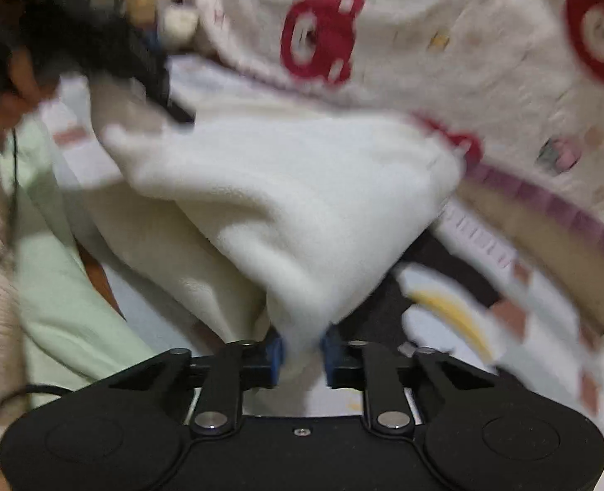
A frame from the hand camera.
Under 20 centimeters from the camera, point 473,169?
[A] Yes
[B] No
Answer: B
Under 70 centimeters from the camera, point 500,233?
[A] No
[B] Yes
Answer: B
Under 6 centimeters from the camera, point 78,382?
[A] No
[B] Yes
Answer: A
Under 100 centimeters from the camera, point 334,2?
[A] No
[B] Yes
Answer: B
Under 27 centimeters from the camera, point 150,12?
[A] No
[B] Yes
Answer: A
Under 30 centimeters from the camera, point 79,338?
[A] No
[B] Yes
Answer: B
